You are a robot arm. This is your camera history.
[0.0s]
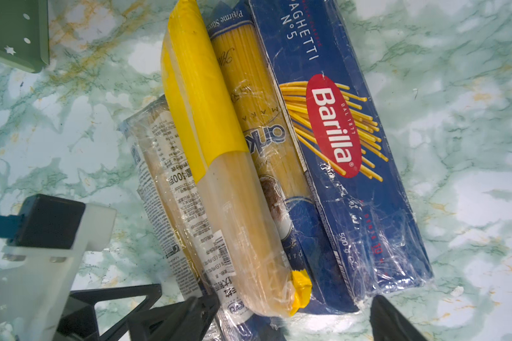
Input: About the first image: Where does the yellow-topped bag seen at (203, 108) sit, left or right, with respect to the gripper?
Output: Left
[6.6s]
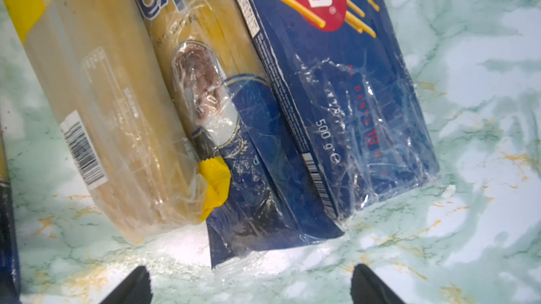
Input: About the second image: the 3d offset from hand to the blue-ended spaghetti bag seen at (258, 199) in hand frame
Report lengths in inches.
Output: 0.2 in right, 0.2 in up and 1.5 in forward
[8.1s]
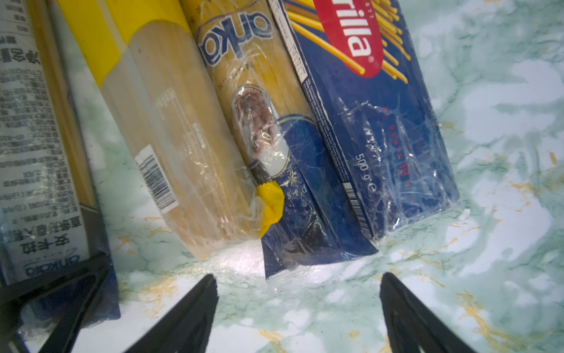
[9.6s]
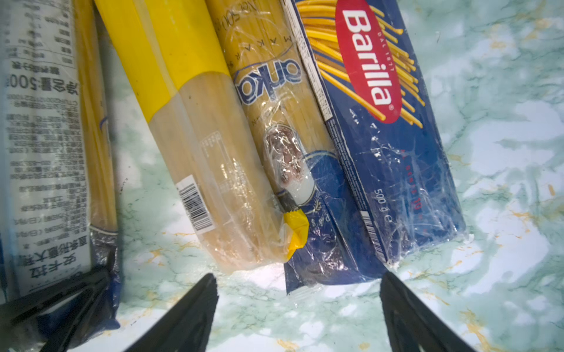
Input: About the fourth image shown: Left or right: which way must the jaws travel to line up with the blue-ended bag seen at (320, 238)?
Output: Right
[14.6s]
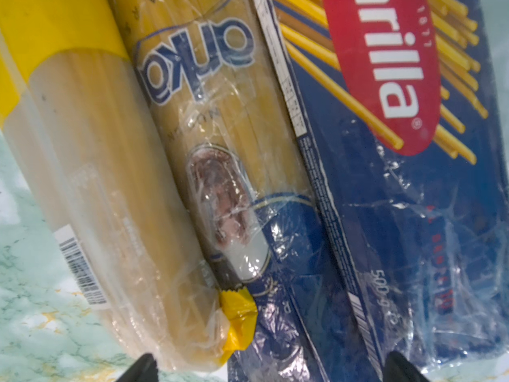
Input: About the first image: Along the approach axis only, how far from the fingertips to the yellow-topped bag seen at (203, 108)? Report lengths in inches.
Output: ~4.6 in
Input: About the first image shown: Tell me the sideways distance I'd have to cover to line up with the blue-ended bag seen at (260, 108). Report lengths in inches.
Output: 0.8 in left
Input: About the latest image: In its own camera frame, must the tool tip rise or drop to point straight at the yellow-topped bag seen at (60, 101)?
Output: Up
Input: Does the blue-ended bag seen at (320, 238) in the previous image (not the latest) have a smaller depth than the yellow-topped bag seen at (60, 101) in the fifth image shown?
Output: Nope
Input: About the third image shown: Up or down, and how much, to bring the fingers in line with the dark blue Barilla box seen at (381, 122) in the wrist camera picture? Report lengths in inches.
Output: 2.4 in up
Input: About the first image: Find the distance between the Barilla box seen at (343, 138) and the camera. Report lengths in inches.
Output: ~6.6 in
